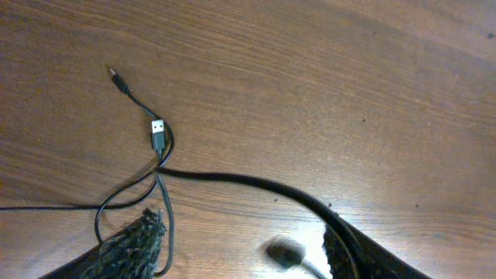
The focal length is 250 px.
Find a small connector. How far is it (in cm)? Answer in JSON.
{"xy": [157, 123], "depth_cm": 25.6}
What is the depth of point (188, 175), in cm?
27.2
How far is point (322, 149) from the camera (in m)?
0.311
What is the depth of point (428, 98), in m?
0.346
